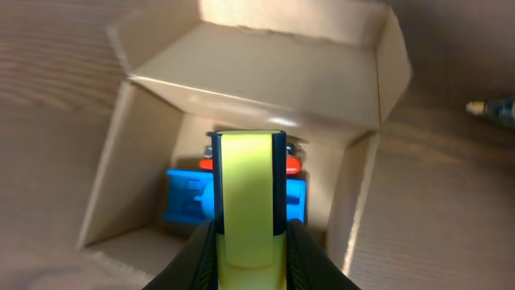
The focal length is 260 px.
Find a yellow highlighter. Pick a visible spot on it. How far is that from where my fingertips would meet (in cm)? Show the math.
Where the fingertips would meet: pixel (254, 240), depth ≈ 9.5 cm
Yellow highlighter: pixel (249, 152), depth ≈ 7.7 cm
Forward = object depth − fingertip depth = 7.7 − 9.5 = -1.8 cm
Right of the fingertips ≈ -0.1 cm
Down from the fingertips ≈ -3.2 cm
Straight-line distance = √(forward² + right² + down²) = √((-1.8)² + (-0.1)² + (-3.2)²) = 3.7 cm
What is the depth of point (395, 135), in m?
0.261
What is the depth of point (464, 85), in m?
0.256
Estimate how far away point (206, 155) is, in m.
0.280
